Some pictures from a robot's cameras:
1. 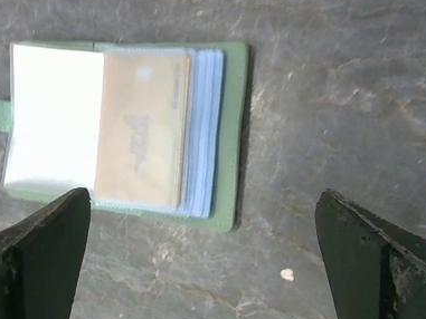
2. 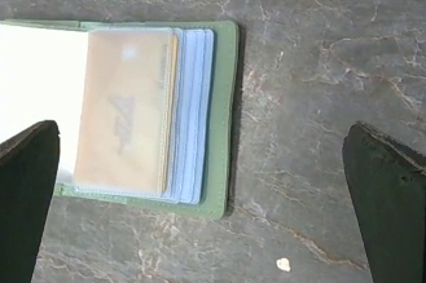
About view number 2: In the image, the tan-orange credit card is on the left.
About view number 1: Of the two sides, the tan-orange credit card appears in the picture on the left.
